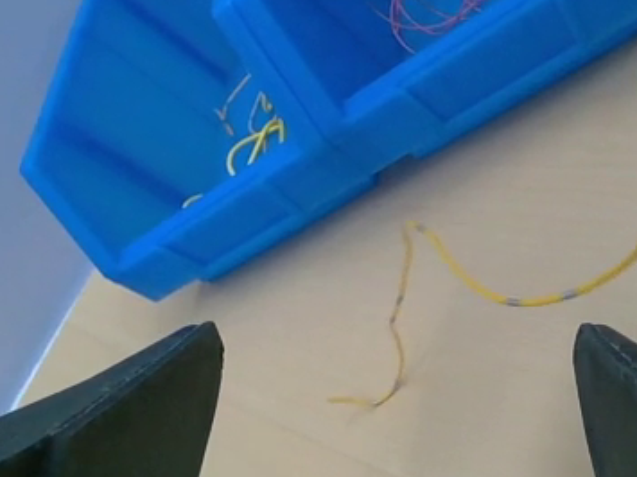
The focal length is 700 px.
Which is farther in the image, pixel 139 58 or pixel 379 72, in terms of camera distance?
pixel 139 58

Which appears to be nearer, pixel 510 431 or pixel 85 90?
pixel 510 431

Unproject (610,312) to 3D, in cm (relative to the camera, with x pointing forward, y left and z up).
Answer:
(23.1, -10.1, -2.6)

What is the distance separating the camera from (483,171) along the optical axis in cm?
30.8

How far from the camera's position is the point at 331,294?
13.37 inches

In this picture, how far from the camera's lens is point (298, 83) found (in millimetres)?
299

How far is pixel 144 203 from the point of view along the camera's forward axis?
41.2 cm

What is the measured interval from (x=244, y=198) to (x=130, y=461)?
23.9cm

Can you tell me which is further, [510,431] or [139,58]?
[139,58]

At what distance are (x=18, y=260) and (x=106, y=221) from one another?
17.4 cm

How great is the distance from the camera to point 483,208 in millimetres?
297

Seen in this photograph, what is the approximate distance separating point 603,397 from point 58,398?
0.088m

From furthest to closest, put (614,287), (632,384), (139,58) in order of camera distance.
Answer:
(139,58)
(614,287)
(632,384)

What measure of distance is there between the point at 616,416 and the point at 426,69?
197 mm

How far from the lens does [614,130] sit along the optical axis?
26.8cm

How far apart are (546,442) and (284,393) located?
5.45 inches

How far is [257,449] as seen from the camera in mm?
324

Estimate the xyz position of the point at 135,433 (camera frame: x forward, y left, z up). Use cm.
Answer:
(10.8, 2.7, -2.9)

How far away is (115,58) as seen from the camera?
1.485ft

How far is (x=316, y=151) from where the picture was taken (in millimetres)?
312

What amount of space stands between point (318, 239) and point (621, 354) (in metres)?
0.262

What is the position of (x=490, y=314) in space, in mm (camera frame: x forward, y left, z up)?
(267, -67, -30)

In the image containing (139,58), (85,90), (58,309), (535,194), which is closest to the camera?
(535,194)
